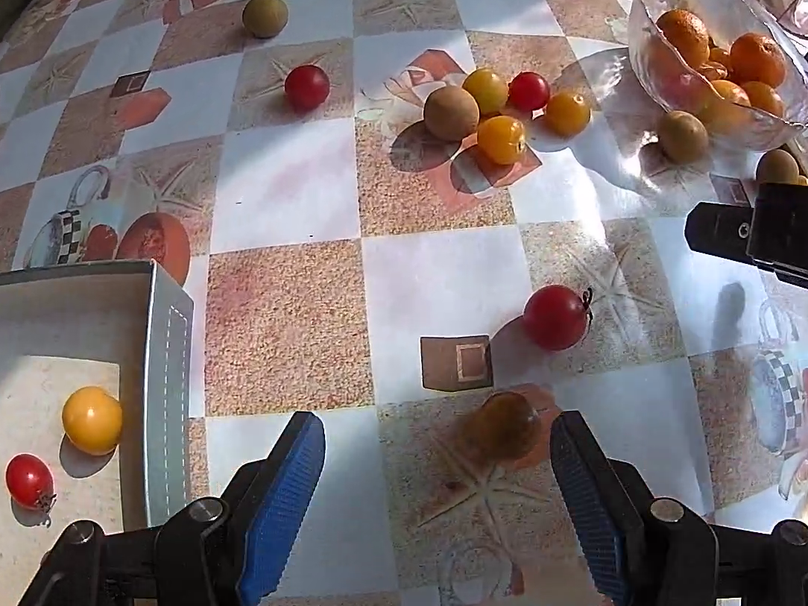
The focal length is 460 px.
**Question:** Let's figure out how wide the red tomato at pixel 558,317 is. (in cm)
**Answer:** Approx. 2.3 centimeters

**Question:** Please give distance of the yellow tomato at pixel 90,415 from the red tomato at pixel 558,317. (in cm)
**Answer:** Approx. 16.8 centimeters

